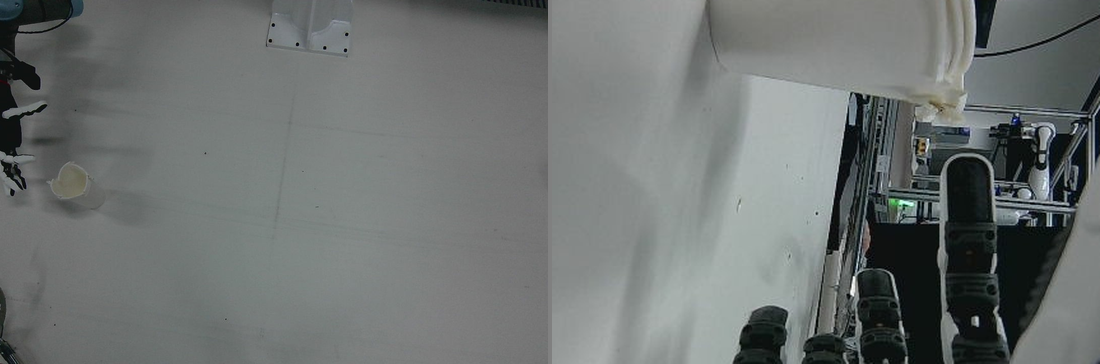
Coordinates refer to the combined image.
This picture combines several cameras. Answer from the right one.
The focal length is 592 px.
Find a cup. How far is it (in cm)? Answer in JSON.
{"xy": [835, 23], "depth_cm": 23.8}
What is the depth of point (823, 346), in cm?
20.2
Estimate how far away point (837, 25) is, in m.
0.239
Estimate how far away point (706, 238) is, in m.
0.277
